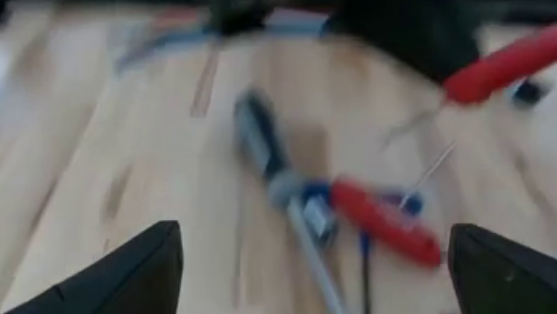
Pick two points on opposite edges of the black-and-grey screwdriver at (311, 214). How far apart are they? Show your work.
True span ≈ 2.5 cm
Edge pixels: (291, 225), (327, 206)
Apparent span = √((327 − 291)² + (225 − 206)²) = 41 px
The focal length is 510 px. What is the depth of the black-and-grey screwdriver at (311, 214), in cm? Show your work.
Distance = focal length × true span ÷ apparent span = 510 × 2.5 ÷ 41 = 31.1 cm
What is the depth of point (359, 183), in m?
0.342
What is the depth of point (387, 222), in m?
0.297
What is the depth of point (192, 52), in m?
0.461
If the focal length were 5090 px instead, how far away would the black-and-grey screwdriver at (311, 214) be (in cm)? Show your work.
Distance = focal length × true span ÷ apparent span = 5090 × 2.5 ÷ 41 = 310.4 cm
